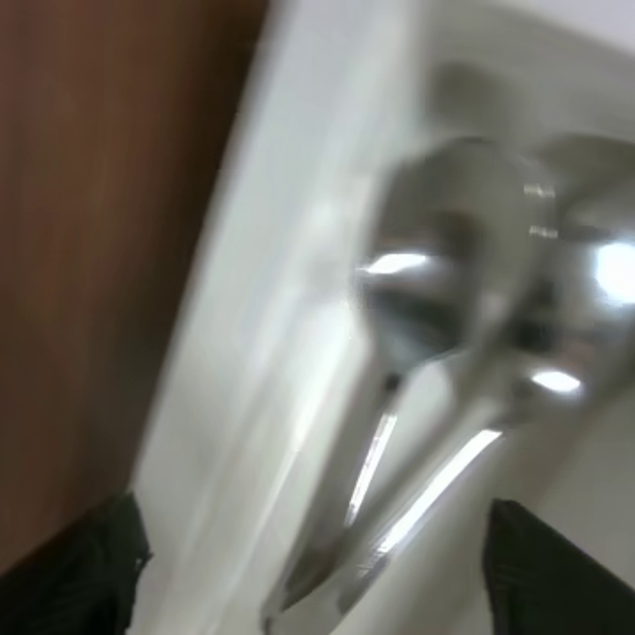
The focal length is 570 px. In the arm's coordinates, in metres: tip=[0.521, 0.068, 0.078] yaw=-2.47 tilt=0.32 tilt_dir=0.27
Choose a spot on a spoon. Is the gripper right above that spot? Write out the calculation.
Spoon: at (466, 223)
Spot straight below the gripper: (389, 355)
Offset right in the picture ≈ 0.020 m
Offset up in the picture ≈ 0.041 m
Picture right, in the arm's axes = (cos(yaw), sin(yaw)) = (cos(-2.47), sin(-2.47)) = (-0.783, -0.622)
Picture up, in the arm's axes = (-sin(yaw), cos(yaw)) = (0.622, -0.783)
Move = offset right × picture right + offset up × picture up = 0.020 × (-0.783, -0.622) + 0.041 × (0.622, -0.783) = (0.010, -0.045) m
Target = tip + move = (0.521, 0.068) + (0.010, -0.045) = (0.531, 0.023) m
Length of the move = √(0.010² + (-0.045)²) = 0.046 m
Lined up (within 0.02 m)? 0.046 ≥ 0.02, so no
